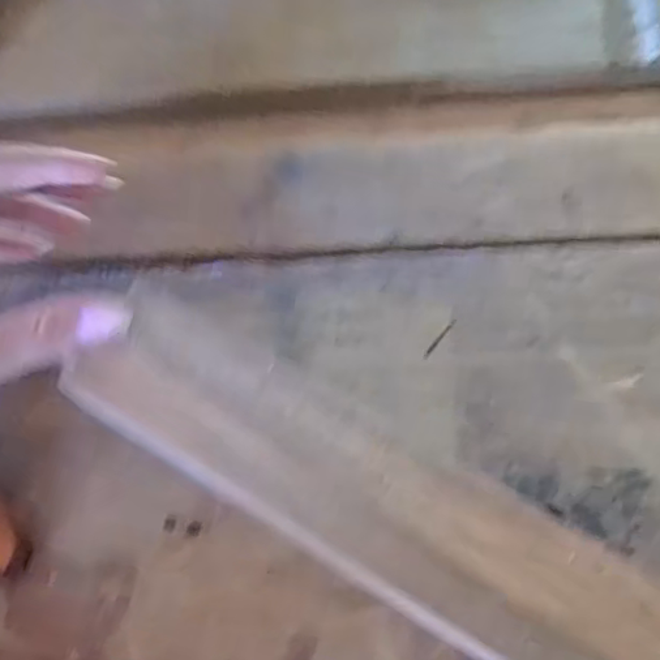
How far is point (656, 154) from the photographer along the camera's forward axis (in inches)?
12.67

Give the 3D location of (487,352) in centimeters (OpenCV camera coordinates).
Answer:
(6.0, 1.0, 28.9)

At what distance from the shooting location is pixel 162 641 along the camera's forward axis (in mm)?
249

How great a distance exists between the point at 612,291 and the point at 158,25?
24.2 centimetres

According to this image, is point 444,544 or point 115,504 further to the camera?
point 115,504

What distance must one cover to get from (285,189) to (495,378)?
0.122 metres

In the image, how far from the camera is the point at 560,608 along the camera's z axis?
21.5cm

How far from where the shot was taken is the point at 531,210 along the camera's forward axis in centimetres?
31.4

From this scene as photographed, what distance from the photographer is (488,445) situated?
0.272 metres

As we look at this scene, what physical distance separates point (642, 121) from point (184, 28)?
8.36 inches

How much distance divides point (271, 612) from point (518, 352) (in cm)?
13.4

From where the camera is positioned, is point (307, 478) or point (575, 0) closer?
point (307, 478)

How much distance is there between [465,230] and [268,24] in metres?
0.145

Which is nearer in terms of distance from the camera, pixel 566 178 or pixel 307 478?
pixel 307 478

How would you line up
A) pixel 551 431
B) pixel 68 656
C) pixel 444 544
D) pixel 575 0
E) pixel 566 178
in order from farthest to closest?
pixel 575 0
pixel 566 178
pixel 551 431
pixel 68 656
pixel 444 544

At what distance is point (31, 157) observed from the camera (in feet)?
0.815

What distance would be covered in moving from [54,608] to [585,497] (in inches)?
7.63

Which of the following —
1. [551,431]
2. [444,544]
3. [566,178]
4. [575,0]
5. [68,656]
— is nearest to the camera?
[444,544]

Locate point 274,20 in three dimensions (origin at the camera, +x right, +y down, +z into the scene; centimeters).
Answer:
(-2.6, -14.4, 37.3)

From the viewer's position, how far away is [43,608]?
255 mm

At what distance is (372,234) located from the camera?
31.6 cm

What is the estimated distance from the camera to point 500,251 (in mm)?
308

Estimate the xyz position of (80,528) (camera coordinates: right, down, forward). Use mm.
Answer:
(-93, 74, 268)
